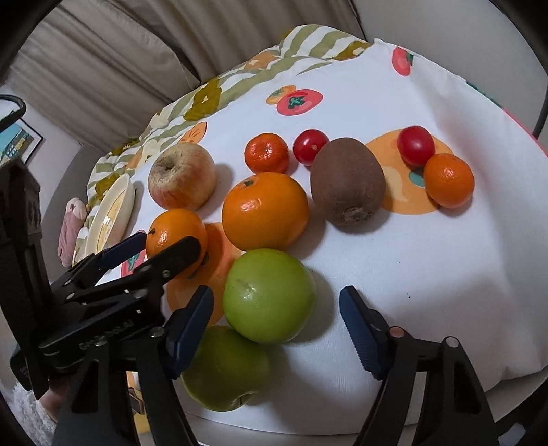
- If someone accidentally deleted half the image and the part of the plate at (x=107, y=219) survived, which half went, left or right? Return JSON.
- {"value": "right"}
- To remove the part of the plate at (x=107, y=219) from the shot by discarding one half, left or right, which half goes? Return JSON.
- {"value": "left"}
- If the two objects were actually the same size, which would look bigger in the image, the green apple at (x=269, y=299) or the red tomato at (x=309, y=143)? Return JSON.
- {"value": "the green apple"}
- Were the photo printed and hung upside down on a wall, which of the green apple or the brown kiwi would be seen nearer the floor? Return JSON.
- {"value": "the brown kiwi"}
